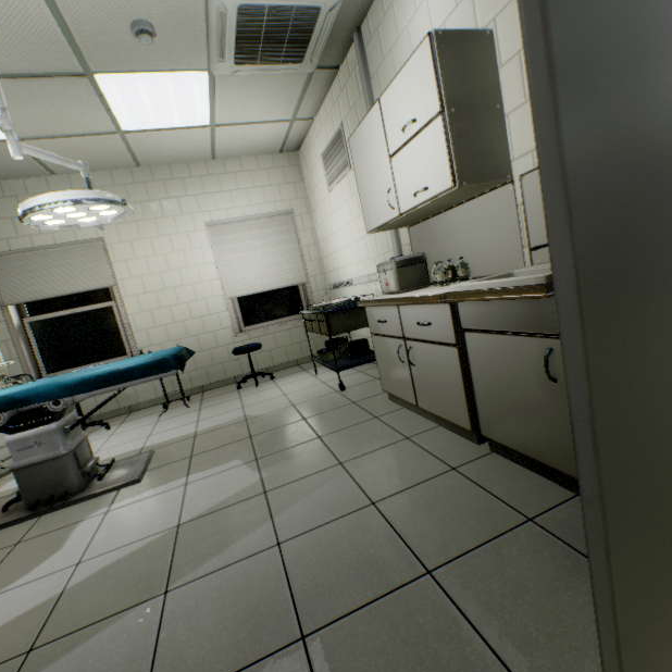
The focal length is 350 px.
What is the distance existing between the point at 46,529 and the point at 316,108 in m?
4.85

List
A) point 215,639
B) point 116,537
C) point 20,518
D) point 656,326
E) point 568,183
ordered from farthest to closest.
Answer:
point 20,518, point 116,537, point 215,639, point 656,326, point 568,183

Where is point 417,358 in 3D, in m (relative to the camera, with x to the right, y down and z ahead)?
(0.57, 0.16, 2.47)

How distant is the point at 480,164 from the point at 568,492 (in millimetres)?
1733

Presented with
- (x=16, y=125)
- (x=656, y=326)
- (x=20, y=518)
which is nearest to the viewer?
(x=656, y=326)

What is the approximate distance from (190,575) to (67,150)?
15.4ft

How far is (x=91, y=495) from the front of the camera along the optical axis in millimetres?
2510

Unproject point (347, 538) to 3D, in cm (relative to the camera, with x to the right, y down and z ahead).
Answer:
(5, 92, 158)

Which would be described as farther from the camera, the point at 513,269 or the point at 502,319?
the point at 513,269

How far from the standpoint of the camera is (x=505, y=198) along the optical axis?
2143 millimetres

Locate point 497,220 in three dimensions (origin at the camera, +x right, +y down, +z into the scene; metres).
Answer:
(1.03, -0.74, 2.24)

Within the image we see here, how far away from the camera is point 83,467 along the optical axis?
105 inches

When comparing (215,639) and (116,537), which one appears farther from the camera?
(116,537)

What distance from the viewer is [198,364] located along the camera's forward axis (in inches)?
205

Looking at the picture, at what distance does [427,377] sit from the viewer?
2.39m

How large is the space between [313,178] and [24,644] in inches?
207

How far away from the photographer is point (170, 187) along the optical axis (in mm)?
4952

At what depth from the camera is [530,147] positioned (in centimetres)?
191

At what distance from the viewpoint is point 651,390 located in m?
0.76

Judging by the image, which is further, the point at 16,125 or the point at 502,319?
the point at 16,125

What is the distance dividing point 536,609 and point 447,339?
1286 mm

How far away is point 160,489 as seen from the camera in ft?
7.97

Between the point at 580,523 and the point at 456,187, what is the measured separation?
1.70m
